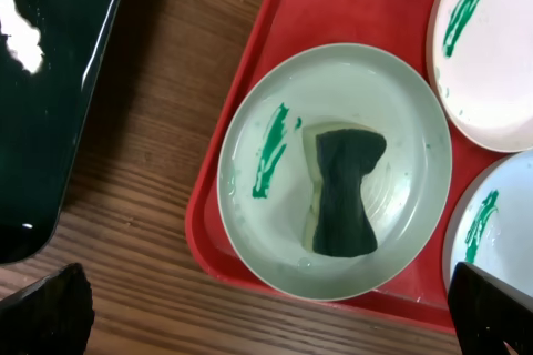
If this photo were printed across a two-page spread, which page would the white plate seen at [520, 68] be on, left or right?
right
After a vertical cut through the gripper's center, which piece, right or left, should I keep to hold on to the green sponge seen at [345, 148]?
right
